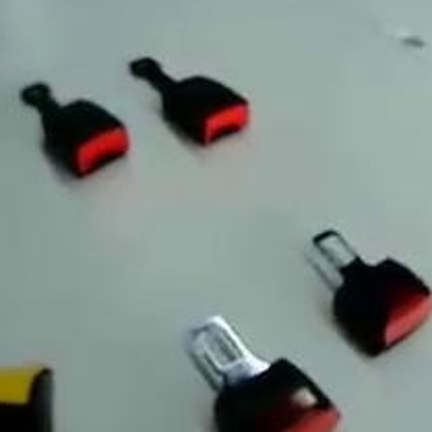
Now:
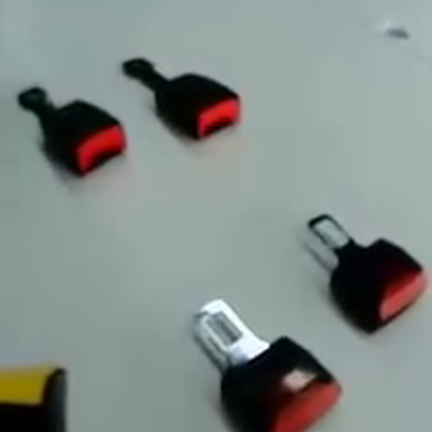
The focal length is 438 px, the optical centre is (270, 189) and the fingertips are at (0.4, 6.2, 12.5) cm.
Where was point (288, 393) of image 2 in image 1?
[294, 411]
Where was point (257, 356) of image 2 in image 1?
[255, 376]
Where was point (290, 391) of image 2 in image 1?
[298, 408]
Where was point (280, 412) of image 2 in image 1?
out of view
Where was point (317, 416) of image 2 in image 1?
out of view
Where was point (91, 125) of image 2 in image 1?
[94, 125]
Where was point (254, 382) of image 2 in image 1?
[251, 403]
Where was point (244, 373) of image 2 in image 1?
[242, 393]
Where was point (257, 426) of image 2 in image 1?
out of view
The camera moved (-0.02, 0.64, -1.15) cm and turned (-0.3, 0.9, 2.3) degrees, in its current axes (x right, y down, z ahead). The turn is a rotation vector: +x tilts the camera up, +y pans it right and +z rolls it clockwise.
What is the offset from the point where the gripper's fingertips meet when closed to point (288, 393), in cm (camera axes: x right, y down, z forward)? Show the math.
Same point in image 1: (294, 411)
Lens distortion: too large to triangulate
Depth ≈ 19.9 cm
Right of the camera ≈ 0.9 cm
Down from the camera ≈ 10.1 cm
From the fingertips = (right, down, depth) - fingertips = (0.9, 10.1, 19.9) - (0.4, 6.2, 12.5) = (0.5, 3.9, 7.4) cm
Between the fingers? no
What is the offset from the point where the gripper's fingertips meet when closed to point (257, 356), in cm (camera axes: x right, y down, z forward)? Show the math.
Same point in image 1: (255, 376)
Lens distortion: too large to triangulate
Depth ≈ 22.1 cm
Right of the camera ≈ -0.7 cm
Down from the camera ≈ 8.9 cm
From the fingertips = (right, down, depth) - fingertips = (-0.7, 8.9, 22.1) - (0.4, 6.2, 12.5) = (-1.1, 2.7, 9.6) cm
Between the fingers? no
